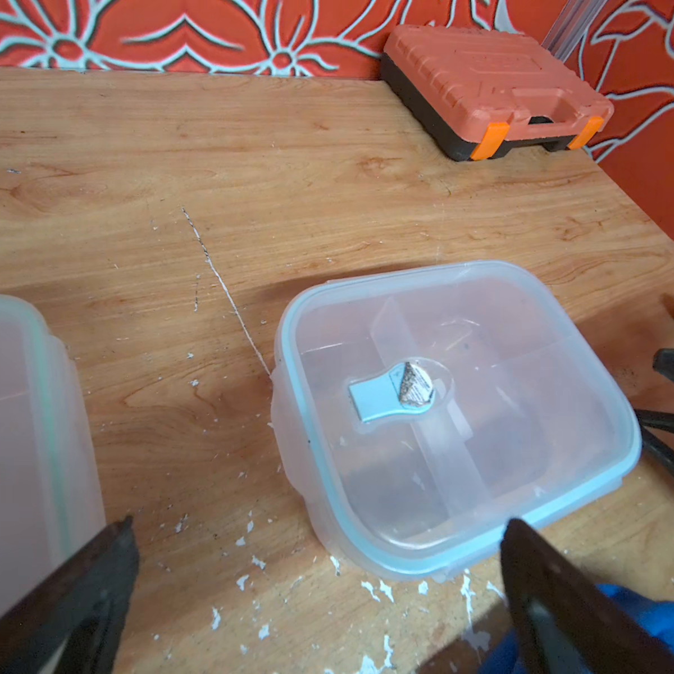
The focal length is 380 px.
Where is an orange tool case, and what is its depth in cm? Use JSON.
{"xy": [487, 90], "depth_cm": 43.0}
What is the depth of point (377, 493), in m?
0.23
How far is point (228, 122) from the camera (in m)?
0.38
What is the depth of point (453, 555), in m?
0.16
